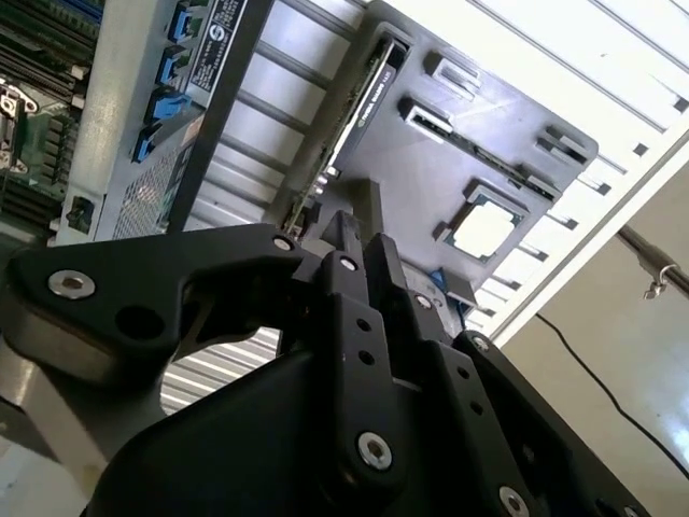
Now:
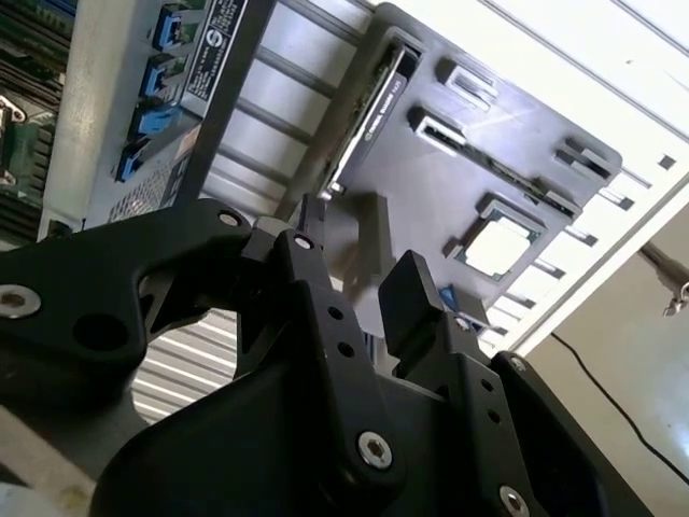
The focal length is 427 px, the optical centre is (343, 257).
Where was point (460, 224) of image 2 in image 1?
[448, 209]
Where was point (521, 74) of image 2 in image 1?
[504, 67]
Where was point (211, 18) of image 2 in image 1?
[214, 14]
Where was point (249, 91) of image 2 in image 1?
[249, 83]
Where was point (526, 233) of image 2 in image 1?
[510, 216]
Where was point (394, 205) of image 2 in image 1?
[386, 190]
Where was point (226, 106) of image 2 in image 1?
[228, 97]
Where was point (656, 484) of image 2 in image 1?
[645, 472]
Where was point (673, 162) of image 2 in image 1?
[646, 149]
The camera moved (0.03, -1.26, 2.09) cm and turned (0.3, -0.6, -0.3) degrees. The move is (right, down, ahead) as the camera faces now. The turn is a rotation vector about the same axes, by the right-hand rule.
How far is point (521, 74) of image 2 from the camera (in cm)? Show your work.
In image 1: (504, 67)
Lens distortion: small
Without the rotation = (504, 67) rotated by (-0.3, 0.6, 0.3) degrees = (510, 70)
Shift in x = 510 - 521 = -11 px
Pixels from centre = 510 - 343 = 167 px
Depth = (focal length * move right - pixels from centre * move ahead) / shift = (427 * 0.03 - 167 * 2.09) / (-11) = (12.81 - 349.03) / (-11) = -336.22 / (-11) = 30.6 cm
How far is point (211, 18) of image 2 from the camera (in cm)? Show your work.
In image 1: (214, 14)
Lens distortion: small
Without the rotation = (214, 14) rotated by (-0.3, 0.6, 0.3) degrees = (220, 17)
Shift in x = 220 - 211 = 9 px, too small to triangulate
Depth by eye ~ 26.9 cm
